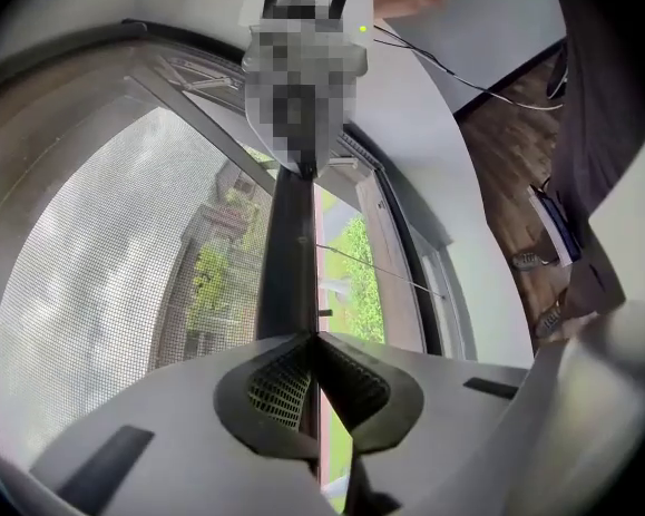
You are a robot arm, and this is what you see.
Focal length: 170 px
real distance the point at (412,289) to the thin bar at pixel (286,256) - 28.7 centimeters.
range to the point at (310,214) - 13.1 centimeters.
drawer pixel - No drawer visible.
